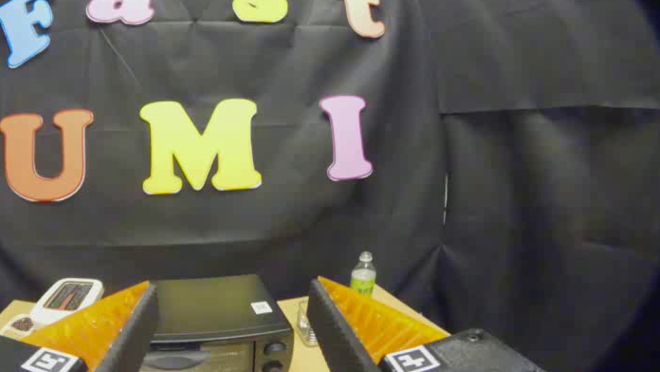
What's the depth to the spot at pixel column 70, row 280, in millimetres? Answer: 554 millimetres
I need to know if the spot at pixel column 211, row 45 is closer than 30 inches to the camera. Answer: No
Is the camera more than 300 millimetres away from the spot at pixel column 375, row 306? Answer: No
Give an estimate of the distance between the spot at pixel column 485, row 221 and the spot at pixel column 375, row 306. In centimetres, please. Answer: 115.9 centimetres
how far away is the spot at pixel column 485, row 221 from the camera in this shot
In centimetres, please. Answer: 110.8 centimetres
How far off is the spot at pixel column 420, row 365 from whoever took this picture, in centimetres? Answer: 7.3 centimetres
